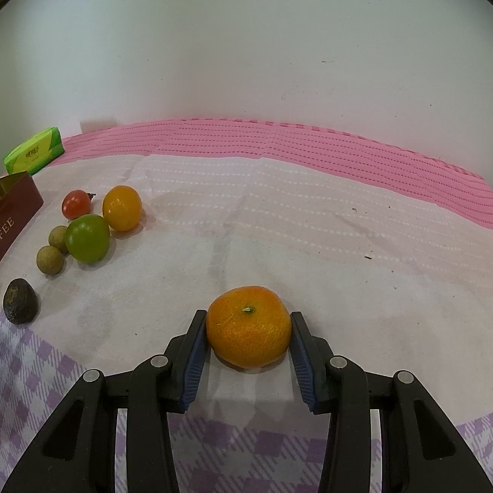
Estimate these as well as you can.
> Estimate the width of the orange at 247,324: is it below 18 mm?
1: Yes
2: No
2
> Where the orange at 247,324 currently is, that's where the soft household cloth at 401,261 should go; what's the move in the camera's left/right, up/down and forward/back directions?
1: 123 mm left, 25 mm up, 62 mm back
2: 123 mm left, 25 mm down, 62 mm back
3: 123 mm right, 25 mm up, 62 mm back
4: 123 mm right, 25 mm down, 62 mm back
2
